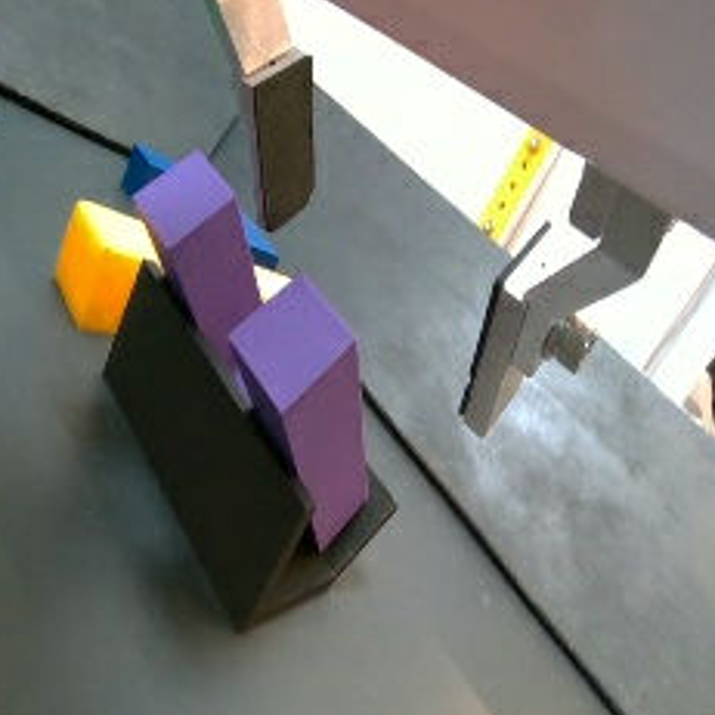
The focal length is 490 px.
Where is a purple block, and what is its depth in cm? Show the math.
Position in the image: (193, 215)
Endpoints: (172, 278), (245, 245)
Size in the image = √((245 − 172)² + (278 − 245)²) = 80 px
Physical size ≈ 3.1 cm
Distance = focal length × physical size / size in the image = 490 × 3.1 / 80 = 19.0 cm
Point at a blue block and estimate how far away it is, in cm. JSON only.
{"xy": [143, 165], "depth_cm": 39.6}
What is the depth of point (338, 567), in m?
0.22
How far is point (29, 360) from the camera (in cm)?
20.6
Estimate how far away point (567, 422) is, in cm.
40.3
